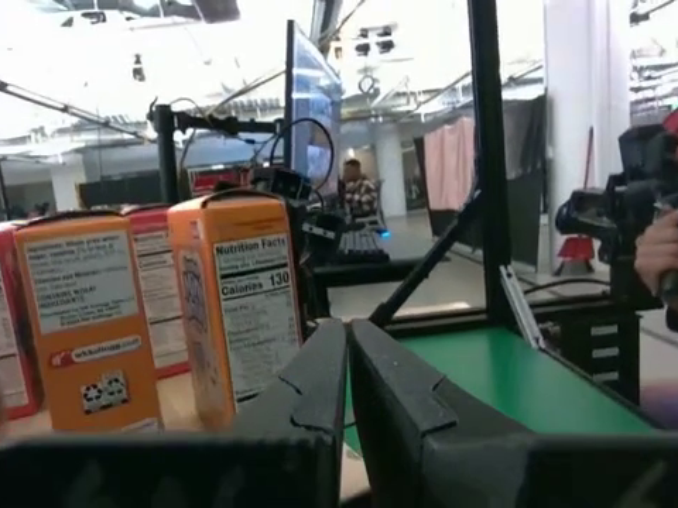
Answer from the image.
(1) distance the orange boxes seen at [91, 332] and pixel [577, 150]
Give it in centimetres.
Solution: about 466 centimetres
(2) Roughly how far is pixel [137, 95] from pixel [632, 74] in the actual scene (centimetres)?
Solution: about 460 centimetres
(3) Estimate, in the real 3D scene, the distance from pixel [4, 271] to pixel [519, 27]. Give it in centimetres.
Solution: about 499 centimetres
(4) In this picture, how far from the camera is pixel [4, 271] (centimetres)?
Solution: about 26 centimetres
(5) Which is closest to the camera between the orange boxes seen at [91, 332] and pixel [204, 45]?
Solution: the orange boxes seen at [91, 332]
(6) How far does the camera sit from pixel [137, 95] (centimetres)?
Solution: about 448 centimetres
(7) What distance separates pixel [519, 27] from the camera (centimetres)?
Solution: about 437 centimetres
